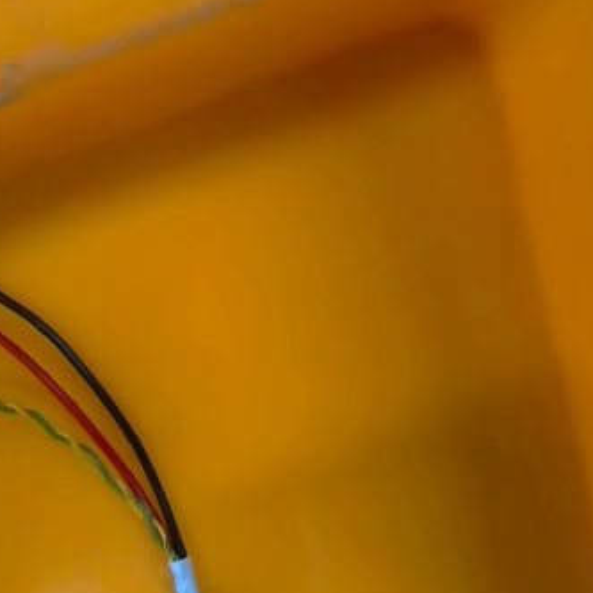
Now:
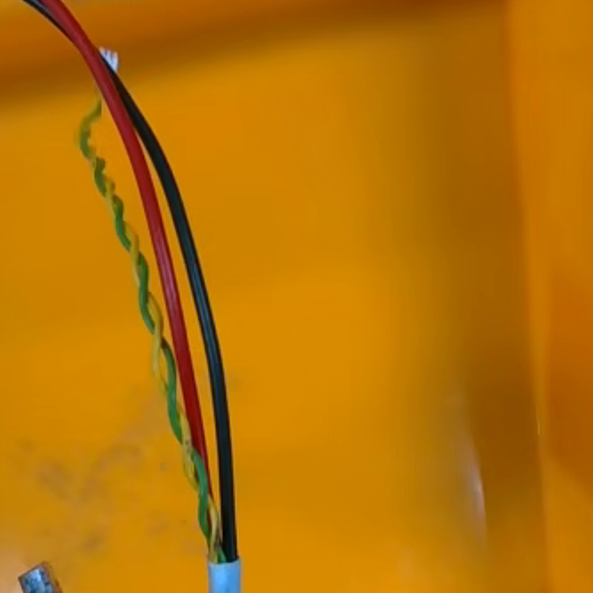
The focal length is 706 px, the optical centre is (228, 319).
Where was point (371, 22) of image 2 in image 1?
[261, 131]
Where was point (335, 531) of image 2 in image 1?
out of view
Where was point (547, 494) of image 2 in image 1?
out of view
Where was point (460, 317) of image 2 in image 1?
[490, 556]
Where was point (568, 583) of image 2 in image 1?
out of view
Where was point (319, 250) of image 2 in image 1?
[242, 489]
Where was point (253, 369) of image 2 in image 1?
out of view
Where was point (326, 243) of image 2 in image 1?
[251, 478]
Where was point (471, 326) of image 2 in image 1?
[509, 567]
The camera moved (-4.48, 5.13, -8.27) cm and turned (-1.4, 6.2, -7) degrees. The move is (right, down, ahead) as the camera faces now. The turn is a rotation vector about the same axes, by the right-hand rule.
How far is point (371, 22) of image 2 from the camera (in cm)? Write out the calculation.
In image 1: (261, 131)
Lens distortion: small
With the camera's turn undone = (261, 131) rotated by (1.4, -6.2, 7) degrees = (209, 113)
Parallax in x = 209 - 371 = -162 px
Pixels from centre = 209 - 228 = -19 px
Depth = (focal length × move right - pixels from centre × move ahead) / parallax = (706 × (-4.48) - (-19) × (-8.27)) / (-162) = (-3162.88 - 157.13) / (-162) = -3320.01 / (-162) = 20.5 cm
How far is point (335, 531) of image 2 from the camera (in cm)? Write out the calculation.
In image 1: out of view, so can't triangulate
Depth by eye ≈ 25.2 cm
